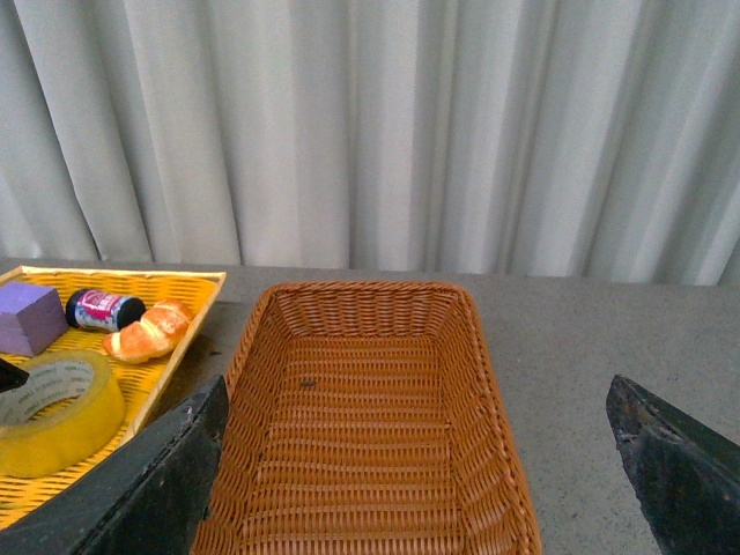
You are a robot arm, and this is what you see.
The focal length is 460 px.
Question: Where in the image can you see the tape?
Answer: <58, 421>

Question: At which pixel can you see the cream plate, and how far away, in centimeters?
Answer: I can't find the cream plate in this picture.

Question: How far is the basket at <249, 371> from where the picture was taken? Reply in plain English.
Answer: The depth at the basket at <249, 371> is 43.6 cm.

